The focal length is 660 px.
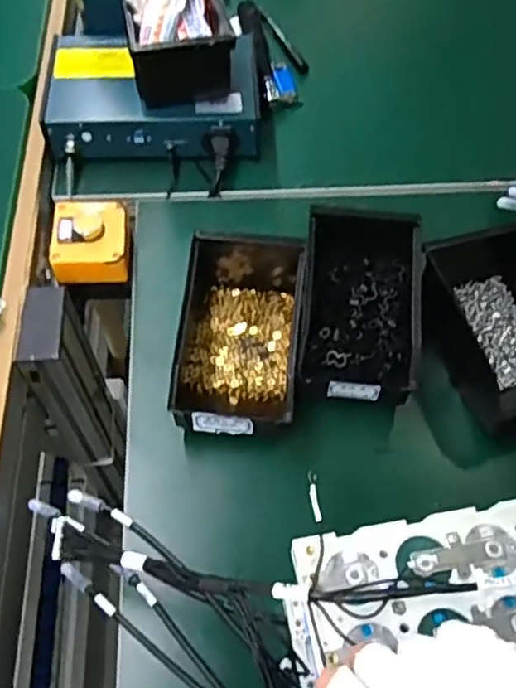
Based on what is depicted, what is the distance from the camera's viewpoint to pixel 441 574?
370mm

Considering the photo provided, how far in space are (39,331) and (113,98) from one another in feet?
0.861

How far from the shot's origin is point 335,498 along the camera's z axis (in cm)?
56.0

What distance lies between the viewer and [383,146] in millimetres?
1437

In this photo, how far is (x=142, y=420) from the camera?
577mm

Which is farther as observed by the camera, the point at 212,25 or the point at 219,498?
the point at 212,25

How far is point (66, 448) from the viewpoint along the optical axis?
72.7 centimetres

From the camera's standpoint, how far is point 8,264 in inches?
24.44

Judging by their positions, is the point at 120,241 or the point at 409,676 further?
the point at 120,241

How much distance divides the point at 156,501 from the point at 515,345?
359mm

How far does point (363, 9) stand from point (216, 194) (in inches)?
30.56

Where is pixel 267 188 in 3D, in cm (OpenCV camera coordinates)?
(1.1, -17.4, 76.2)

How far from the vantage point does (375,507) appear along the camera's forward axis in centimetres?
55.8

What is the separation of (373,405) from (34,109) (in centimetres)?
47.9

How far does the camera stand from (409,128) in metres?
1.397

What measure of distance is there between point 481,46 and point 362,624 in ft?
3.890

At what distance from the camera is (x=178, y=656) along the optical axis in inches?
18.64

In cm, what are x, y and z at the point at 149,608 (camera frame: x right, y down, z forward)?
(-8.3, 20.3, 49.0)

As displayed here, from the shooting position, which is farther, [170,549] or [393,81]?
[393,81]

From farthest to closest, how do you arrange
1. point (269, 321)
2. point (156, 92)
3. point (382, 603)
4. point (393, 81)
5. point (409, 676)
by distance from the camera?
point (393, 81) > point (156, 92) > point (269, 321) > point (382, 603) > point (409, 676)

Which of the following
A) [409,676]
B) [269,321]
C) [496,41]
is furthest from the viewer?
[496,41]

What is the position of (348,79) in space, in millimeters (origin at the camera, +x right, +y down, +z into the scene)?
(185, -535, 1387)

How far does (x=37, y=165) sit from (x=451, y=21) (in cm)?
89.8
